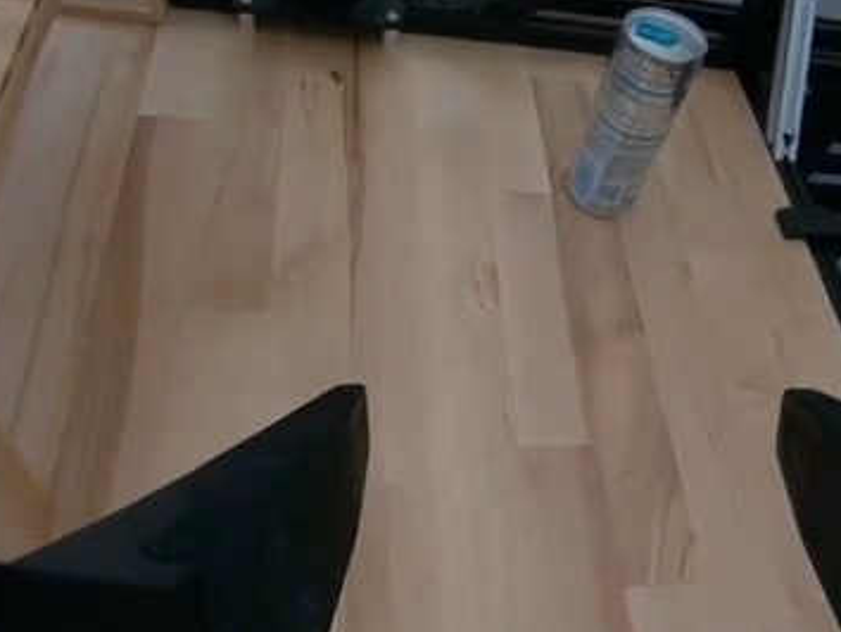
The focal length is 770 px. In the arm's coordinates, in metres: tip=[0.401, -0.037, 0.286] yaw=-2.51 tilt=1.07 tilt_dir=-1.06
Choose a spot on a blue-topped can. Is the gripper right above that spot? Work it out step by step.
Blue-topped can: pixel (635, 110)
Where the gripper would land: below the picture
Offset right in the picture ≈ 0.095 m
Offset up in the picture ≈ 0.335 m
Picture right, in the arm's axes = (cos(yaw), sin(yaw)) = (cos(-2.51), sin(-2.51)) = (-0.807, -0.590)
Picture up, in the arm's axes = (-sin(yaw), cos(yaw)) = (0.590, -0.807)
Move = offset right × picture right + offset up × picture up = 0.095 × (-0.807, -0.590) + 0.335 × (0.590, -0.807) = (0.121, -0.326) m
Target = tip + move = (0.401, -0.037) + (0.121, -0.326) = (0.522, -0.363) m
Length of the move = √(0.121² + (-0.326)²) = 0.348 m
Lined up (within 0.02 m)? 0.348 ≥ 0.02, so no
